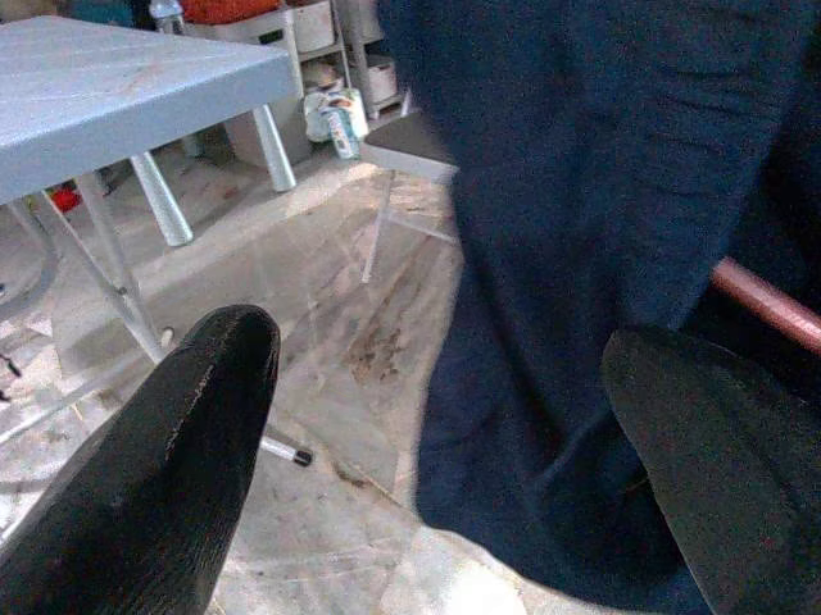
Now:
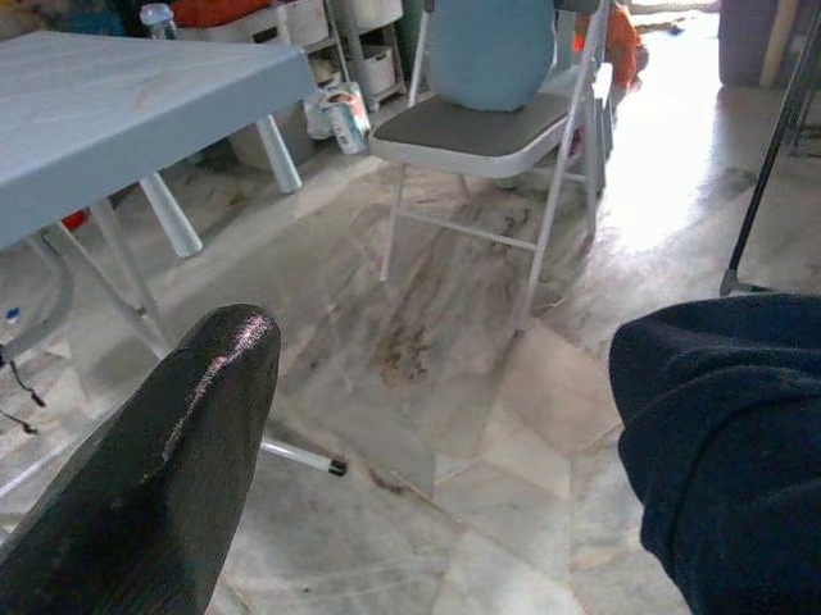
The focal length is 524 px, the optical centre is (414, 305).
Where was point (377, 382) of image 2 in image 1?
[349, 379]
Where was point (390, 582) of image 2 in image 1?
[342, 570]
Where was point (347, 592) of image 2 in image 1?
[299, 577]
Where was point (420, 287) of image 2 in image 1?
[400, 291]
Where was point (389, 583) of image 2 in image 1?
[341, 571]
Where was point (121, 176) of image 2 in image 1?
[104, 154]
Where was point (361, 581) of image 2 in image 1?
[314, 567]
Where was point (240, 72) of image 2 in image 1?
[226, 68]
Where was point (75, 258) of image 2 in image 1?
[63, 238]
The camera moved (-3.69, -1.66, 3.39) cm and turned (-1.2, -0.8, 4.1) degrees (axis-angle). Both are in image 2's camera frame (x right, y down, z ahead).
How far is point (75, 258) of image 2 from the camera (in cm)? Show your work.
Match in image 1: (63, 238)
Lens distortion: small
With the camera's turn undone = (63, 238) rotated by (1.2, 0.8, -4.1) degrees = (68, 252)
Disparity in x = 68 - 75 = -7 px, too small to triangulate
Estimated depth ≈ 82.2 cm
